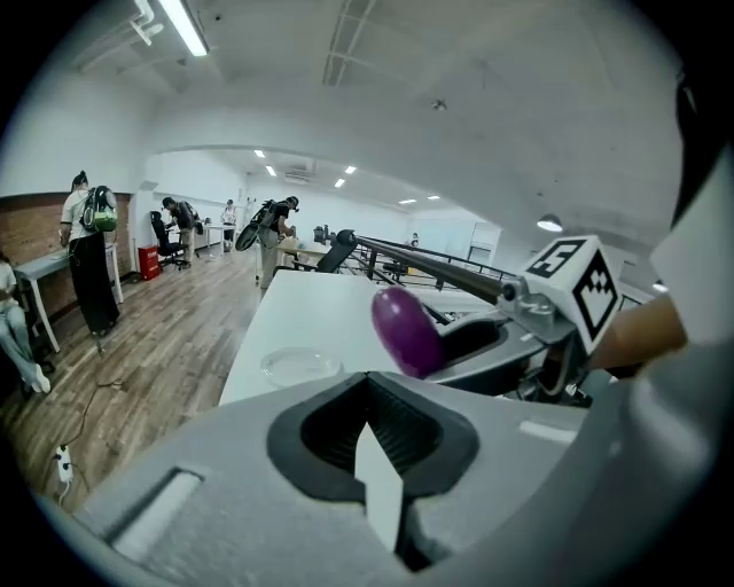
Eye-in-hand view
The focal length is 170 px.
Give the depth of the surface at <303, 258> relative to the camera. Answer in a sentence. The surface at <303, 258> lies at roughly 1.93 metres from the camera.
Quick one: the surface at <357, 140> nearer the lens than the surface at <334, 299>? True or false? False
Compared with the surface at <266, 364>, is the surface at <240, 298> farther from the camera? True or false? True
Which of the surface at <243, 372> and the surface at <373, 148> is at the front, depth-wise? Answer in a sentence. Of the surface at <243, 372> and the surface at <373, 148>, the lower depth value goes to the surface at <243, 372>.
